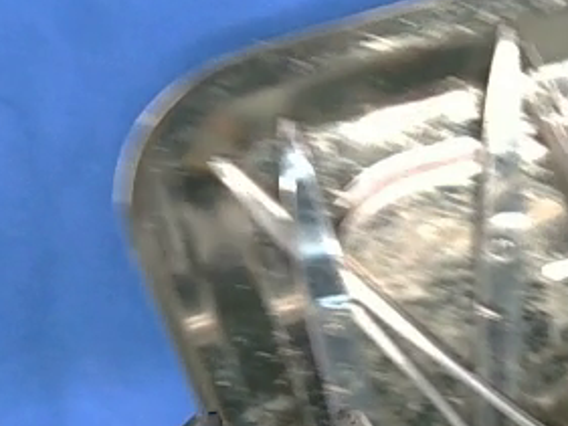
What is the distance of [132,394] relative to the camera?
0.197m

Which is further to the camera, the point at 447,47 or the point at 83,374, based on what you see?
the point at 83,374

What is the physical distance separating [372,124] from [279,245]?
3.5 centimetres

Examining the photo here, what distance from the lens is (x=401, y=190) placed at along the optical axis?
0.178 metres

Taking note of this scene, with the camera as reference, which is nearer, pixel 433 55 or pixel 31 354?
pixel 433 55

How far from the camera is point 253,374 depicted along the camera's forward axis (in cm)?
19.5

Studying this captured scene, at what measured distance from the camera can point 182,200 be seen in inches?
6.95

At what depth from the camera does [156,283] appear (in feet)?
0.603

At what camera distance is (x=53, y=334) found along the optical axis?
7.46 inches

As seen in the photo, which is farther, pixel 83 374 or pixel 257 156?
pixel 83 374

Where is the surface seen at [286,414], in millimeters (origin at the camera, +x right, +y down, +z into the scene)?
(1, 52, 200)

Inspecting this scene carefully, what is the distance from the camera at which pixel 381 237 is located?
18.2cm

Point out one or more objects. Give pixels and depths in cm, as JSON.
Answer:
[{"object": "tray", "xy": [195, 231], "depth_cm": 18.0}]

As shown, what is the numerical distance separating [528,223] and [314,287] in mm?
52

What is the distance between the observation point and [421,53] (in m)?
0.166

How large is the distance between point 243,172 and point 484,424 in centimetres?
9.3

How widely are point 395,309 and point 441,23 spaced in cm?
6.8

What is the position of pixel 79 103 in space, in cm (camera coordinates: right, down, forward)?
(-4.2, -2.2, 16.9)
